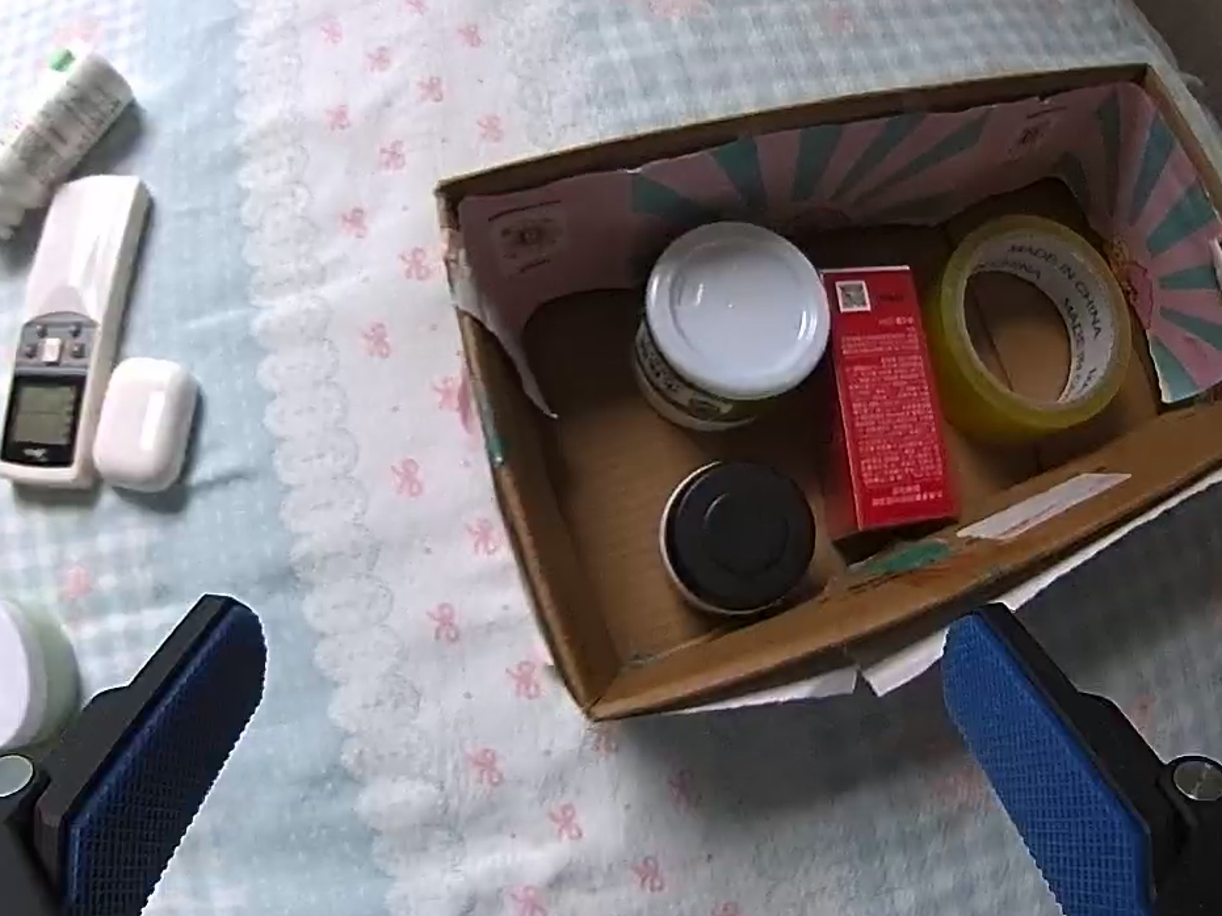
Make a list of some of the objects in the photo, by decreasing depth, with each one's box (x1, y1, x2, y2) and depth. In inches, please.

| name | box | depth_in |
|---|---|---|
| yellow tape roll | [925, 214, 1133, 442] | 13.0 |
| white earbud case | [93, 357, 197, 492] | 12.3 |
| white round container | [633, 222, 830, 432] | 11.5 |
| red box | [822, 265, 957, 542] | 11.4 |
| black lidded jar | [659, 461, 815, 619] | 10.7 |

